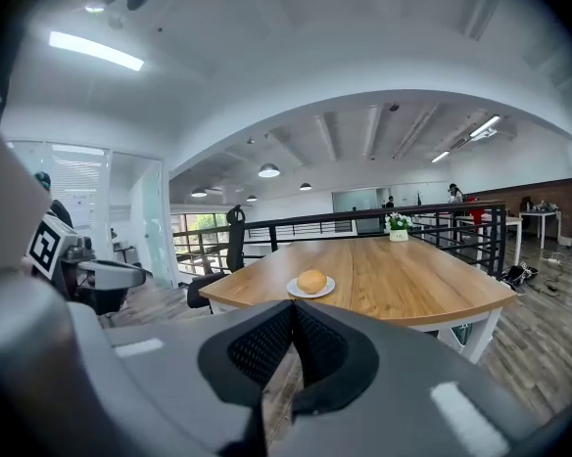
1. Of the plate at 327,290 and the flower pot at 399,235, which is a longer way from the camera? Return JSON.
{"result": "flower pot"}
2. In this image, which is closer: the spot at pixel 405,211 or the spot at pixel 207,123? Return JSON.
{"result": "spot at pixel 405,211"}
3. Compare the depth of the spot at pixel 376,141 and the spot at pixel 382,159. Which is farther? Return JSON.
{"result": "spot at pixel 382,159"}
